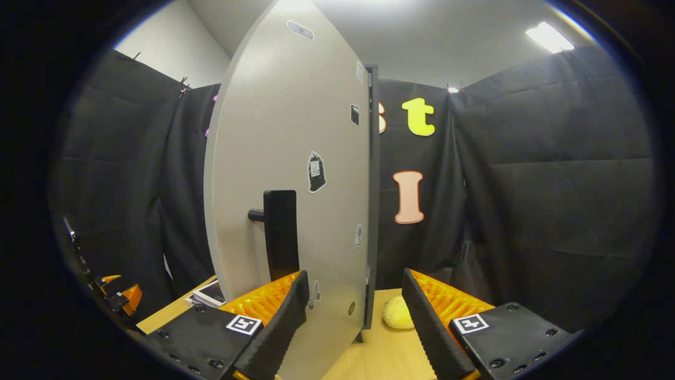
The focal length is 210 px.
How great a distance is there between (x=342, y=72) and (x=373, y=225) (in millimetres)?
343

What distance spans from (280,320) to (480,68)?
158.6 centimetres

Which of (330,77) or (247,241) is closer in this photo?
(247,241)

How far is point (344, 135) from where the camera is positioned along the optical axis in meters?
0.296

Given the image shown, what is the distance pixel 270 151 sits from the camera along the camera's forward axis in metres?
0.161

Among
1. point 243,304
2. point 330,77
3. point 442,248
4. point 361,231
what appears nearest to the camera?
point 243,304

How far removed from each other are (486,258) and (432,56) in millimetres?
1482

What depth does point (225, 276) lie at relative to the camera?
11.3 cm

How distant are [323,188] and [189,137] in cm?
96.3

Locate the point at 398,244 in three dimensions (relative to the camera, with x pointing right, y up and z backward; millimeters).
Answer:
(288, -296, -888)

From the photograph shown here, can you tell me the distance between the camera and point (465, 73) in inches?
35.69

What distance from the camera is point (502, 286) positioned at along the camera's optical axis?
21.09 inches

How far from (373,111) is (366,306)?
52.4cm

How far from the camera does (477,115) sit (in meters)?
0.745

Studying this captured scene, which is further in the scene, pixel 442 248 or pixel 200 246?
pixel 442 248

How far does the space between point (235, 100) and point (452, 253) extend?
1.060 meters

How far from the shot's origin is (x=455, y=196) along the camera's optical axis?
2.813ft

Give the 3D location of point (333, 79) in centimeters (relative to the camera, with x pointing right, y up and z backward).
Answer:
(-1.0, 18.8, -25.7)

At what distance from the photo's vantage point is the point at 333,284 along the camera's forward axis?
0.263 m

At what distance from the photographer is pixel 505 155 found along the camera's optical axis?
59.5 centimetres

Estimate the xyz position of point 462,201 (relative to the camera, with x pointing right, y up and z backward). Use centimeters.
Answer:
(61.1, -6.8, -84.1)

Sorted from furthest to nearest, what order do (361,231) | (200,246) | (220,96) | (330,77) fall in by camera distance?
(200,246)
(361,231)
(330,77)
(220,96)

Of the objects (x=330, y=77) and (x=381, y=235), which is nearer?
(x=330, y=77)
